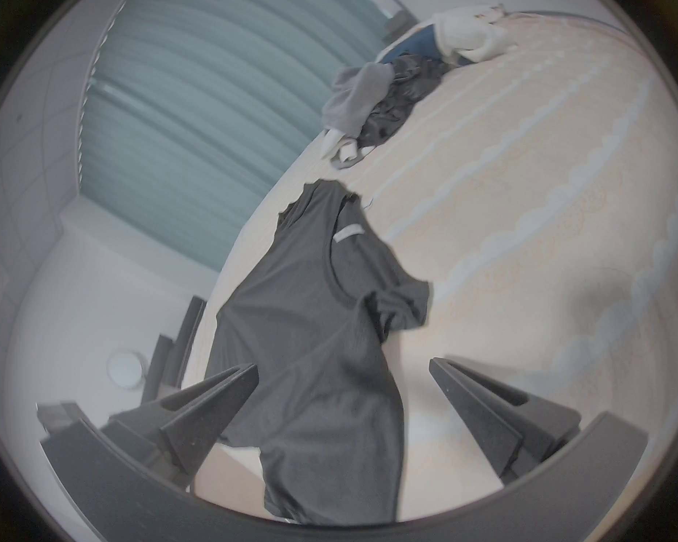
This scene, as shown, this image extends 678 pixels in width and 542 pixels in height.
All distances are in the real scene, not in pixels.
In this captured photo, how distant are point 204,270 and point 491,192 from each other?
3.00 metres

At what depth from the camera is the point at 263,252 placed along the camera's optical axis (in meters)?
0.51

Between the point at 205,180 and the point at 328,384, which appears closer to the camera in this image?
the point at 328,384

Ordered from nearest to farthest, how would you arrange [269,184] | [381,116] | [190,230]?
[381,116] → [269,184] → [190,230]

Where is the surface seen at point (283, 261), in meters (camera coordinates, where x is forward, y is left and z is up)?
(0.335, 0.101, 0.018)

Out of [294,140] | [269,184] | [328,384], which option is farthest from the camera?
[269,184]

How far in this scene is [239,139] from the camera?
4.092ft

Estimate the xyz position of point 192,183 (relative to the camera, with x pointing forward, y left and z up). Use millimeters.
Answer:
(1458, 1440, 860)

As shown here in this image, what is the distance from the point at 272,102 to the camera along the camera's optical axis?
1067 millimetres

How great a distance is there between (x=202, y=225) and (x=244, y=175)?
0.87 meters

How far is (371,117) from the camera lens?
25.3 cm

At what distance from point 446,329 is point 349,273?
0.11 meters

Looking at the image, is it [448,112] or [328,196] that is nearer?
[448,112]

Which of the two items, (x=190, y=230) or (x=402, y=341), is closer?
(x=402, y=341)

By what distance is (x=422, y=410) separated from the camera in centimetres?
8.8

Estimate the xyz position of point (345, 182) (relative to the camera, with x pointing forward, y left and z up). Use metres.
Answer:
(0.314, -0.011, 0.155)

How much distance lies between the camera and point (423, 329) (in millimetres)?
113

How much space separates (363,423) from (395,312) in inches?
3.04

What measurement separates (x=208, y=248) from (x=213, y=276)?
0.47m

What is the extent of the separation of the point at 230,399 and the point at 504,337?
0.442ft

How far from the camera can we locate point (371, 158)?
11.22 inches

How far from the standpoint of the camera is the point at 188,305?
6.671 feet

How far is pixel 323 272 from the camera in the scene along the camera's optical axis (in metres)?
0.22
